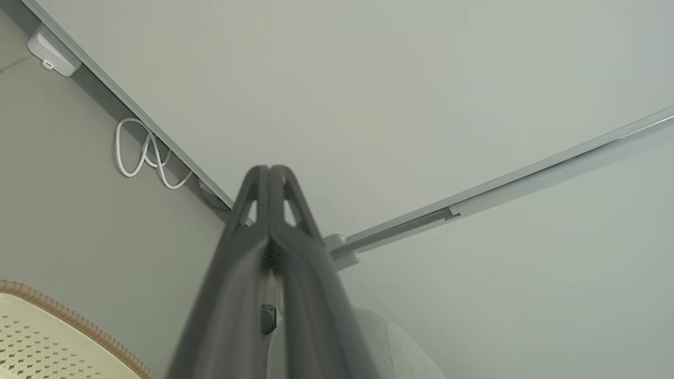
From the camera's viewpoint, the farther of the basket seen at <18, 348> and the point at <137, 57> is the point at <137, 57>.
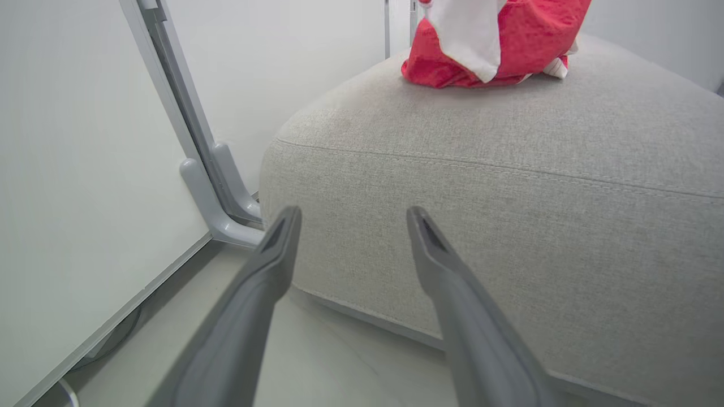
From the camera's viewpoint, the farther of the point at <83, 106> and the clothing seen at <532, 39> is the point at <83, 106>.
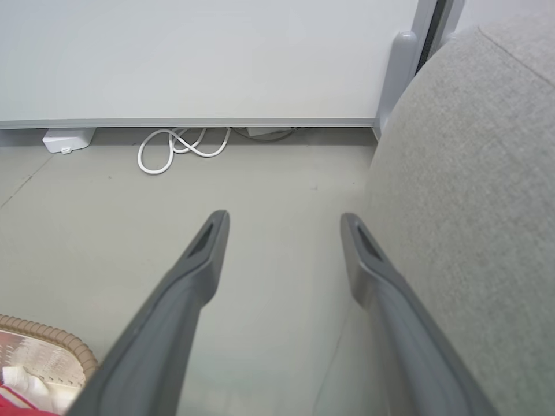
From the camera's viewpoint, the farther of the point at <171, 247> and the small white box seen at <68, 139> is the small white box seen at <68, 139>.
